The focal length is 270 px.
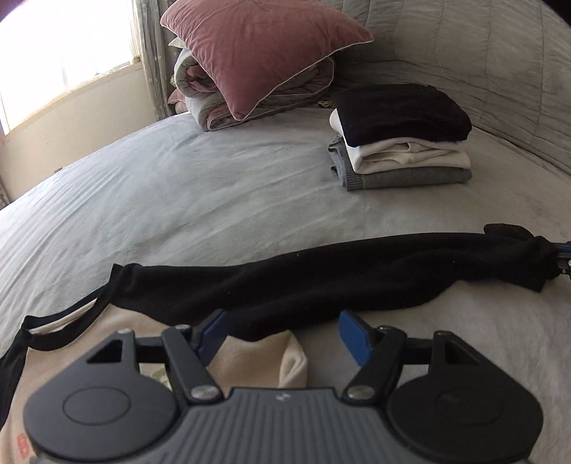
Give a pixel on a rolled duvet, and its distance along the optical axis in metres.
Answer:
[199,104], 0.702 metres

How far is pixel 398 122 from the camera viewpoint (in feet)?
0.889

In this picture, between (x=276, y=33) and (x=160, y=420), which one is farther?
(x=276, y=33)

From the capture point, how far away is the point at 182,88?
64.8cm

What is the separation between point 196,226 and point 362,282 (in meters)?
0.207

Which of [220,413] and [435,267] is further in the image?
[435,267]

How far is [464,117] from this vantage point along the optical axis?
0.257m

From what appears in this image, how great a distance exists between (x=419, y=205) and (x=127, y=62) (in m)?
2.446

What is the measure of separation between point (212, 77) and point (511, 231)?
0.688m

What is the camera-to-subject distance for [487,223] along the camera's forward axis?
0.243 m

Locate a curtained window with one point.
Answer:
(61, 67)

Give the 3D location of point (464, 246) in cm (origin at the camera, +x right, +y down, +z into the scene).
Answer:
(16.1, -0.5, 19.8)

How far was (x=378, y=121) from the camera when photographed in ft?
0.921

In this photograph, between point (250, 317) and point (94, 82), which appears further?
point (94, 82)

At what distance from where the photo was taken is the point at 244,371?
6.15 inches

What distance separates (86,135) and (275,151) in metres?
2.072

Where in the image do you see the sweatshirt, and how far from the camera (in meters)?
(249,364), 0.158 meters

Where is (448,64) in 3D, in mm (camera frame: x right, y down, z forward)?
(398, -452, 429)

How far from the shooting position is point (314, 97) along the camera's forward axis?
0.736m

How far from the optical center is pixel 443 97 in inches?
11.08

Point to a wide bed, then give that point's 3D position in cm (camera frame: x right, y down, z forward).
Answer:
[199,199], at (-12.0, -7.5, 36.4)

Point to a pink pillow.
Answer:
(264, 47)
